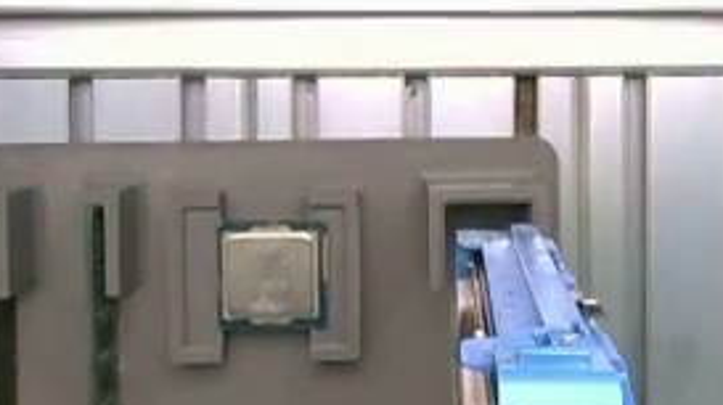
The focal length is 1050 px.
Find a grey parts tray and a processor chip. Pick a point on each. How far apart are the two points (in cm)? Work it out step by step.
Grey parts tray: pixel (210, 329), depth ≈ 35.5 cm
Processor chip: pixel (268, 263), depth ≈ 35.3 cm
Gap in the image plane ≈ 3.1 cm
Depth gap = 35.5 - 35.3 = 0.2 cm
Total distance = sqrt(gap in the image plane^2 + depth gap^2) = sqrt(3.1^2 + 0.2^2) = 3.1 cm
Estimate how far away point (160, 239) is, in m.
0.357
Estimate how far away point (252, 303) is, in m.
0.353
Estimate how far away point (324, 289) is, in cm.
35.5
